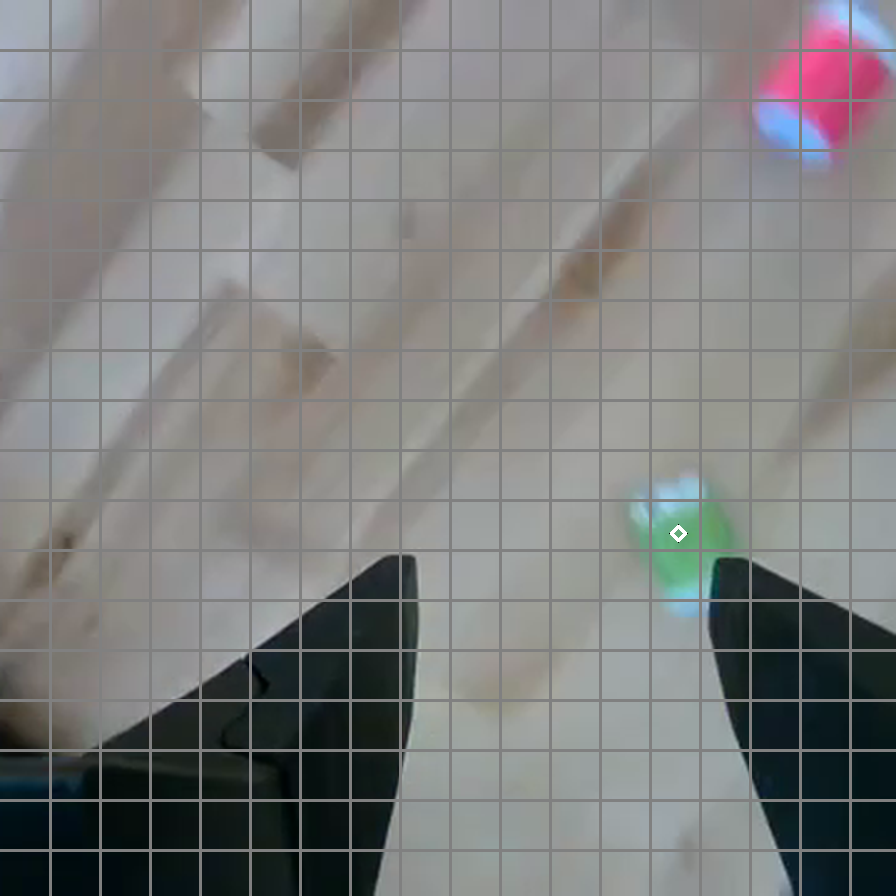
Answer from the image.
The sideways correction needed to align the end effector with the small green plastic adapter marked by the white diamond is 6 centimeters to the right.
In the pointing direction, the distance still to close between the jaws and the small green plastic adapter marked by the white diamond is 16 centimeters.
